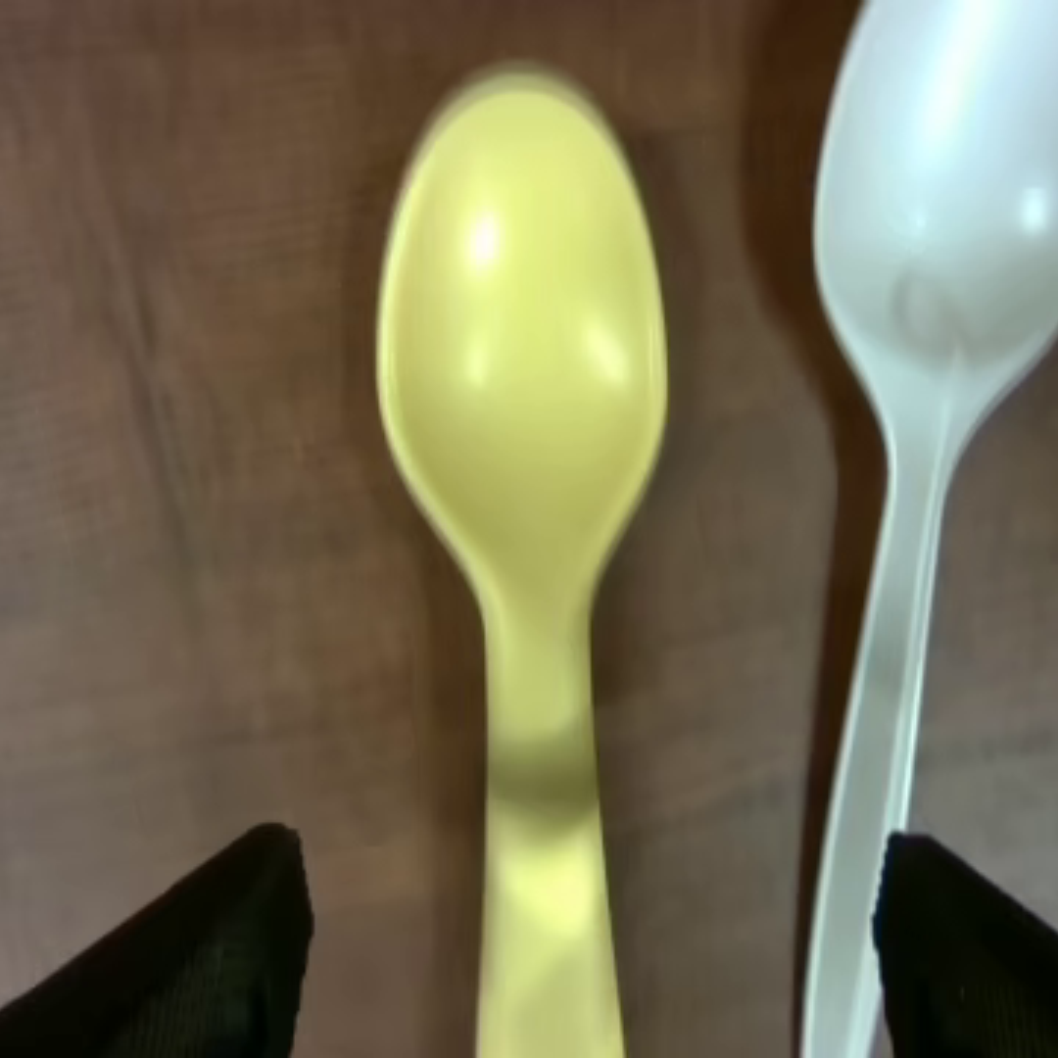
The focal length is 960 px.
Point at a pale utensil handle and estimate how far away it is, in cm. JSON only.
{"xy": [871, 797], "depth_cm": 13.3}
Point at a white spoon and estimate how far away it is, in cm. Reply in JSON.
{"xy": [983, 89], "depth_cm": 11.0}
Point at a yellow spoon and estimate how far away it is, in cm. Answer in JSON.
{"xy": [518, 310], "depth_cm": 10.4}
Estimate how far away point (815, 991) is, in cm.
13.3
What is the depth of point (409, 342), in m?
0.10
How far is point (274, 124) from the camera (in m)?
0.11
